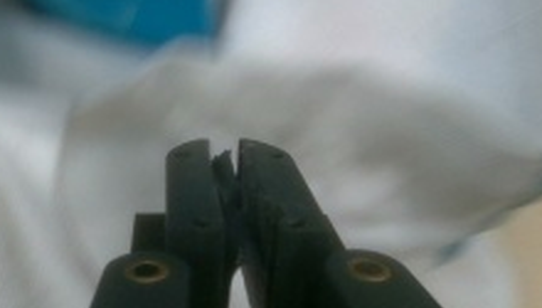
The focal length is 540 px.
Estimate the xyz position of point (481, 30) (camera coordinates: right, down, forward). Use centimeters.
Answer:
(6.9, -4.1, 19.4)

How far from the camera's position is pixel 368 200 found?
6.70 inches

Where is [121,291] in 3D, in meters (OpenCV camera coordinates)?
(-0.018, 0.017, 0.064)

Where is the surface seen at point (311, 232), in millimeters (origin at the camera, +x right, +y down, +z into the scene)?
(5, 11, 77)

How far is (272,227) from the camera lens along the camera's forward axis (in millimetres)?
79

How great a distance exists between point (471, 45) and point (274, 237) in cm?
13.9

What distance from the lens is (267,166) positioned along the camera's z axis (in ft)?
0.315

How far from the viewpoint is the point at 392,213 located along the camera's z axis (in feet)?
0.562

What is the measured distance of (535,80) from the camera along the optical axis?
0.192 metres

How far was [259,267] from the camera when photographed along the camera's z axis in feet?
0.268

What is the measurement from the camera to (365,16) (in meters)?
0.186

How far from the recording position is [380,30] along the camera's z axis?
0.609 feet

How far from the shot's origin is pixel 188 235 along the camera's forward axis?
0.250 feet
